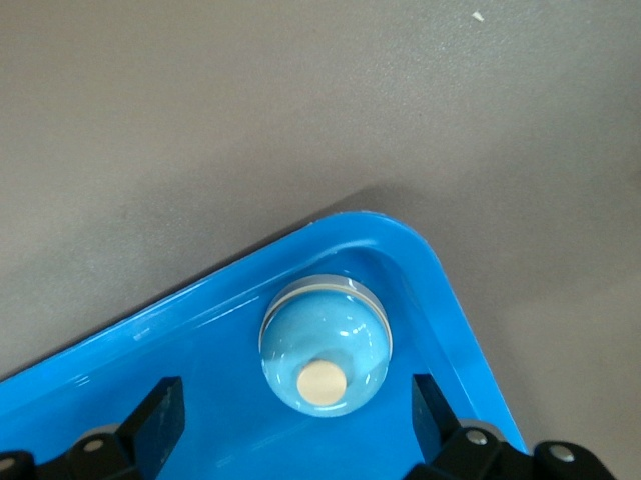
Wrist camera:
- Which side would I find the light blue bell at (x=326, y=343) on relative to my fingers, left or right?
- right
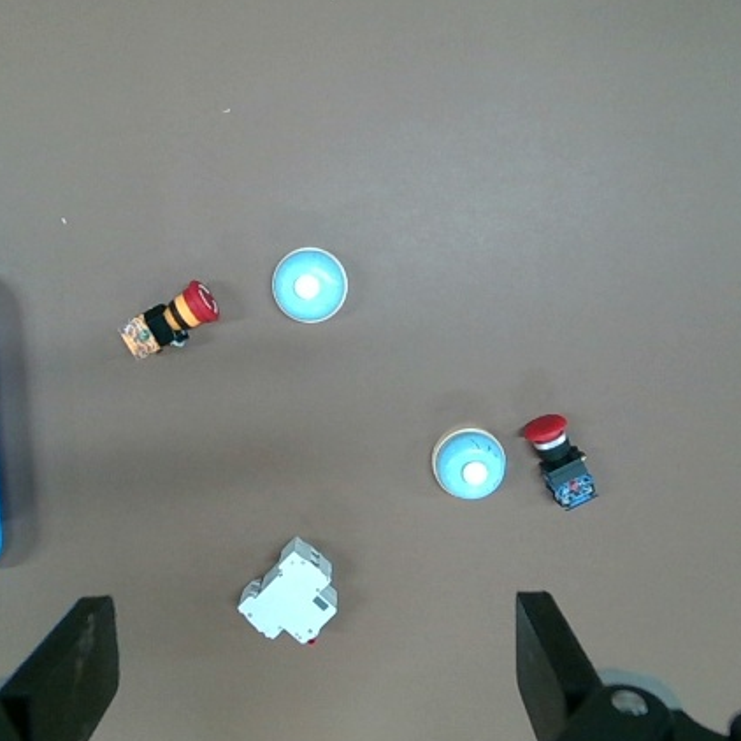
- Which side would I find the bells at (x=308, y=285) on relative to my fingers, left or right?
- left
